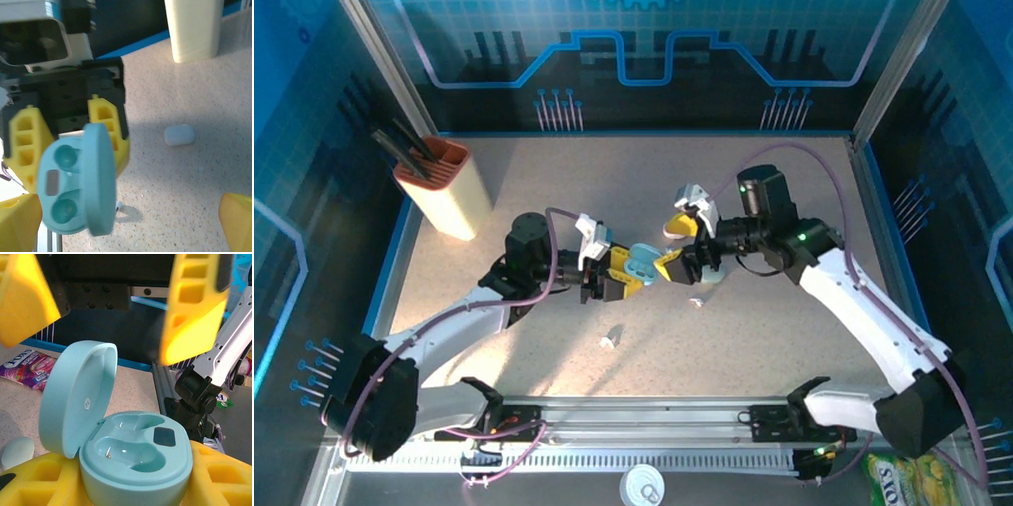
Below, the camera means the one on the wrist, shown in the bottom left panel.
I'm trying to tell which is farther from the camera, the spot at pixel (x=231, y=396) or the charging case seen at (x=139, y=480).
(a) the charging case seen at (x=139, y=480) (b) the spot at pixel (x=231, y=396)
(b)

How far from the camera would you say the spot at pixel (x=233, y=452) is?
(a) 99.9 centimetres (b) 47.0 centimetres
(b)

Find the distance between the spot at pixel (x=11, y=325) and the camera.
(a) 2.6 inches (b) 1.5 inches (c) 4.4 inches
(c)

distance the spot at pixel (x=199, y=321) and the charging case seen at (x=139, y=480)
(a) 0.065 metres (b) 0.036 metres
(a)

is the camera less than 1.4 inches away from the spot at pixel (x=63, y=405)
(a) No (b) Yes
(a)

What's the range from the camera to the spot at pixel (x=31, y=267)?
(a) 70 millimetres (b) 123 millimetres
(b)

